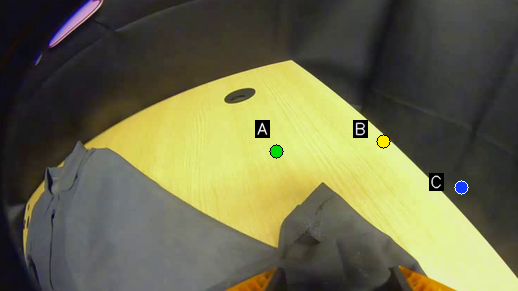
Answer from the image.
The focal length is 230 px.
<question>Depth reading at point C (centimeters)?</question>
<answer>31.2</answer>
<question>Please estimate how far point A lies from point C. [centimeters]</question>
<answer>40.3</answer>
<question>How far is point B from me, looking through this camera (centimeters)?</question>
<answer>21.1</answer>
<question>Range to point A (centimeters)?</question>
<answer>23.6</answer>
